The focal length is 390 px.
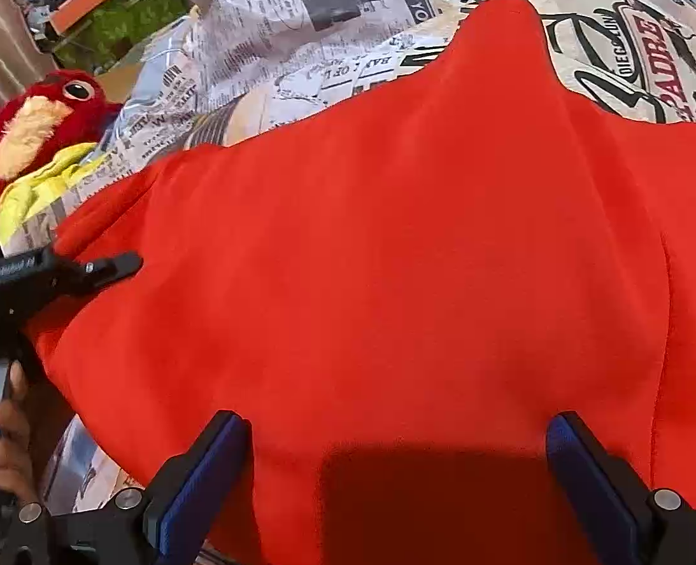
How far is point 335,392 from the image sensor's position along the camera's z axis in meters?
0.109

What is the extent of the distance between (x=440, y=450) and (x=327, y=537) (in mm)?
41

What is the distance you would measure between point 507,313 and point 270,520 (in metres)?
0.091

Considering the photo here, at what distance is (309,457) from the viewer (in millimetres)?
102

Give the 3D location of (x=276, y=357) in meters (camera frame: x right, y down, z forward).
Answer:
(-0.023, 0.024, 0.124)

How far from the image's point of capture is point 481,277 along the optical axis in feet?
0.355

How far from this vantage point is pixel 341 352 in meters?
0.115

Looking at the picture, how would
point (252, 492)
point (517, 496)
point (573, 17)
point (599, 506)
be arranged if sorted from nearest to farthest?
point (599, 506) < point (517, 496) < point (252, 492) < point (573, 17)

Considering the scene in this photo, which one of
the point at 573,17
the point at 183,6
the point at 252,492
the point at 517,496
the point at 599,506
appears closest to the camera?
the point at 599,506

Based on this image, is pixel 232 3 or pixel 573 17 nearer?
pixel 573 17

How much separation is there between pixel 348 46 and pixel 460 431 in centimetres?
42.2

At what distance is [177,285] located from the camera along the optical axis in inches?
6.34

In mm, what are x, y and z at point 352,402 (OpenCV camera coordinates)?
(1, 33, 106)

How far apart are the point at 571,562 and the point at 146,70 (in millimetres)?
622

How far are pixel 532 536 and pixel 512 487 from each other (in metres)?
0.015

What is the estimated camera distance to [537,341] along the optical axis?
0.317ft

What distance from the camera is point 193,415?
0.121 m

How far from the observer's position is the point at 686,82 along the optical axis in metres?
0.233

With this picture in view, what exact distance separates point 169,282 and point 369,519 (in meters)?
0.128

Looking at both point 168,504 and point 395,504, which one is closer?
point 168,504

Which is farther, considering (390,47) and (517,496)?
(390,47)

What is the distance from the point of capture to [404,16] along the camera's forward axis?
14.55 inches

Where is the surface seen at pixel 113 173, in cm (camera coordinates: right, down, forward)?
(-27.5, -12.9, 38.3)
